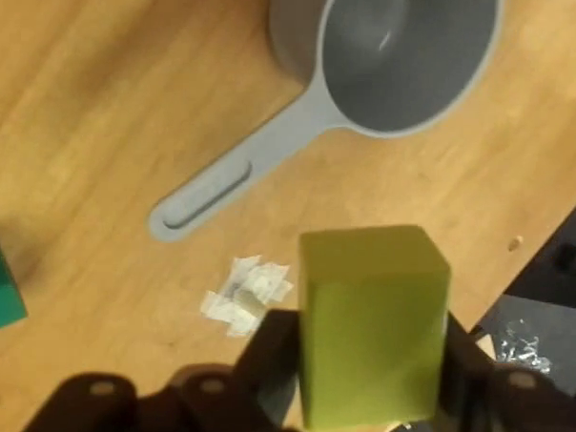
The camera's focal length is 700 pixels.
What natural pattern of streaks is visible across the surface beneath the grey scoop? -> Grain
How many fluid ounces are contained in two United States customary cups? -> Two United States customary cups contain 16 fluid ounces.
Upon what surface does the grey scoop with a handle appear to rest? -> A wooden tabletop
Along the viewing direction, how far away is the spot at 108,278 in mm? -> The camera is 333 mm from the spot at 108,278.
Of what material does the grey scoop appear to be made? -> Moulded plastic
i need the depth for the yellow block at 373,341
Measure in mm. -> Somewhere near 139 mm.
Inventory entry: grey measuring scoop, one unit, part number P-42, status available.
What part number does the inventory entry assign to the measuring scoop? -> The part number assigned to the measuring scoop is P-42.
